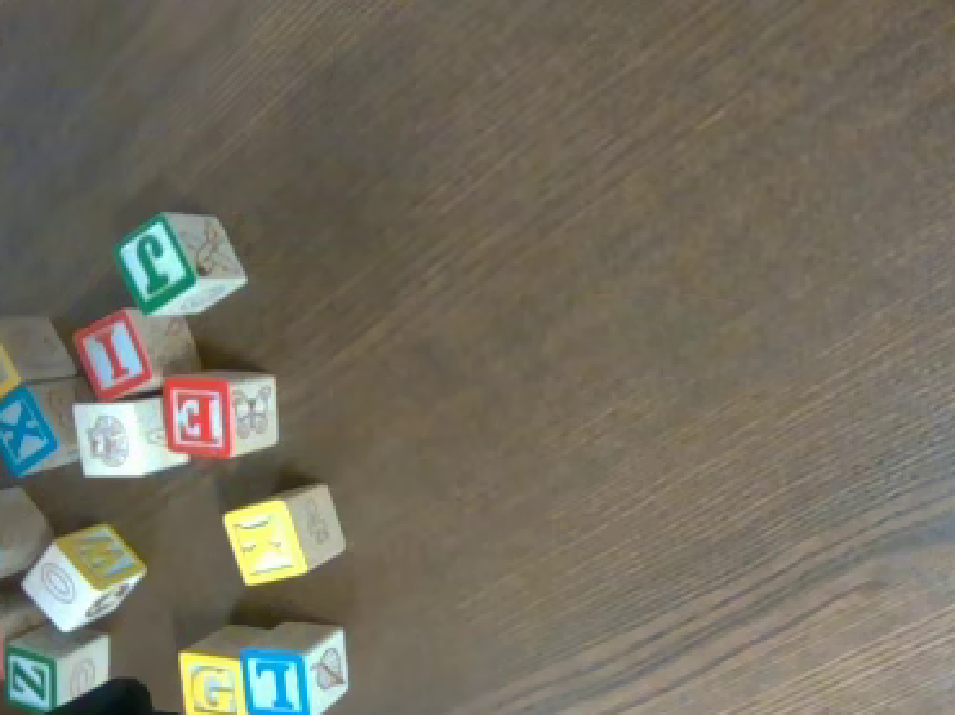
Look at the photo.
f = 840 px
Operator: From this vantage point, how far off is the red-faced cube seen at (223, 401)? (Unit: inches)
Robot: 12.6 in
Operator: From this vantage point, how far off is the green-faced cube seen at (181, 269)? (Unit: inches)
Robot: 12.4 in
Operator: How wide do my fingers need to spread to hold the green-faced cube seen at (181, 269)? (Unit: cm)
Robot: 4.1 cm
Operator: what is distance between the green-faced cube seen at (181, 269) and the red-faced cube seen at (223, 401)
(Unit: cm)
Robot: 5.2 cm
